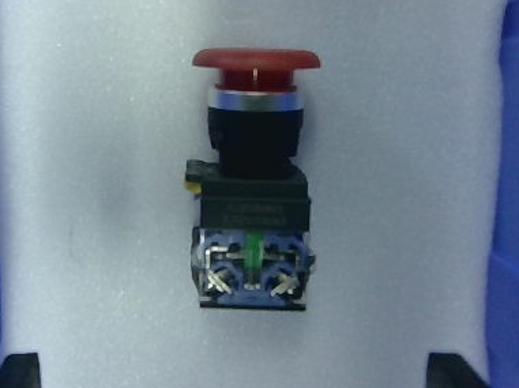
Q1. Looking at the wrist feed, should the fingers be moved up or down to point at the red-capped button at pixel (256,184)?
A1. up

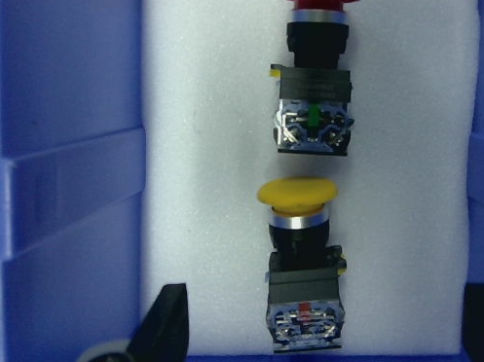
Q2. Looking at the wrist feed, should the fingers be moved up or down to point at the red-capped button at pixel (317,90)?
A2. up

